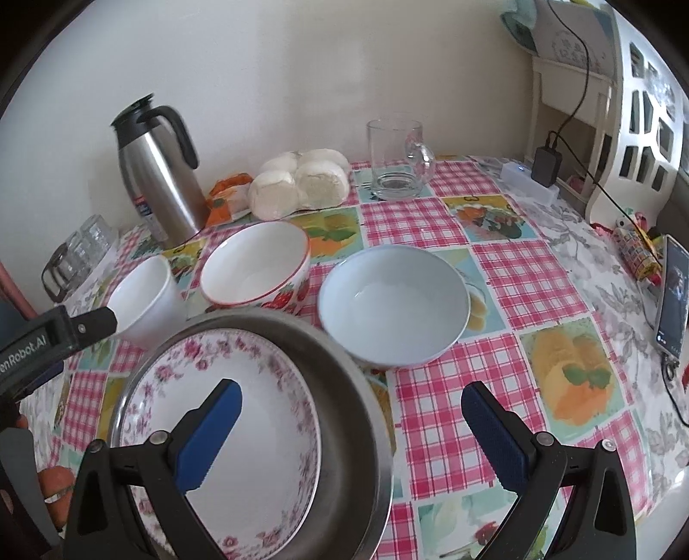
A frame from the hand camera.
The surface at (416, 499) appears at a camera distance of 14.8cm.
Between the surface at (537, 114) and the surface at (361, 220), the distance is 53.2cm.
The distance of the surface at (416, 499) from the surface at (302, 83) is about 62.6cm.
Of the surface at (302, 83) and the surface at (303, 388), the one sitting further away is the surface at (302, 83).
